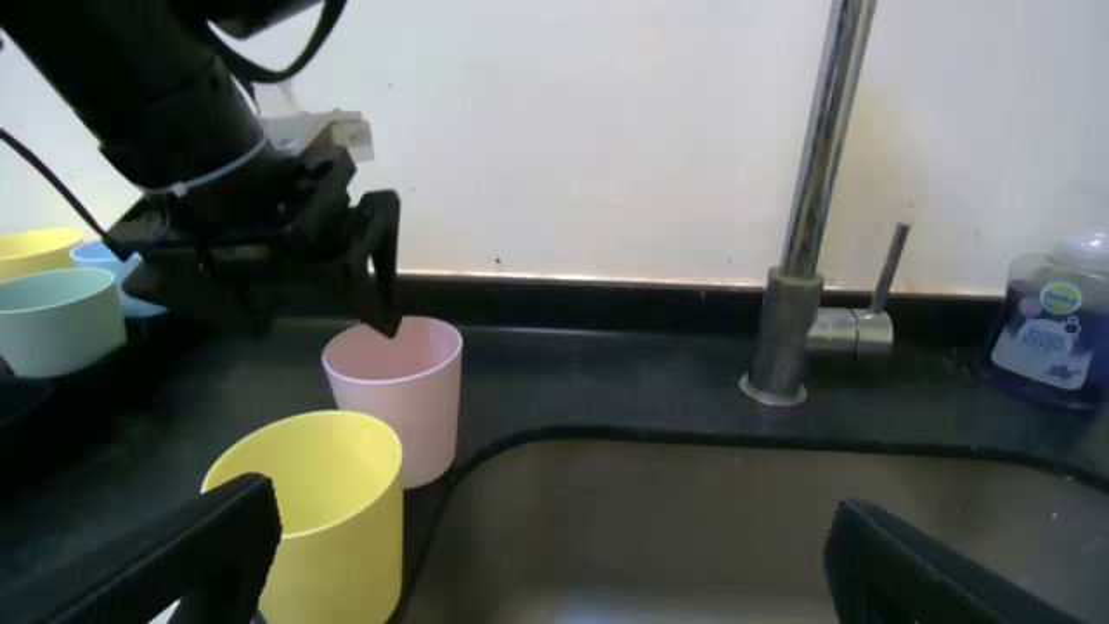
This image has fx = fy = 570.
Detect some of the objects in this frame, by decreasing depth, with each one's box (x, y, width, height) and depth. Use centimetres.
- yellow cup: [0, 229, 83, 52], 45.4 cm
- blue soap bottle: [979, 232, 130, 179], 42.0 cm
- metal faucet: [740, 0, 168, 406], 39.9 cm
- light green cup: [0, 269, 126, 107], 36.7 cm
- sink basin: [400, 440, 709, 184], 34.6 cm
- pink cup: [322, 317, 141, 172], 29.6 cm
- yellow cup: [203, 411, 199, 213], 26.9 cm

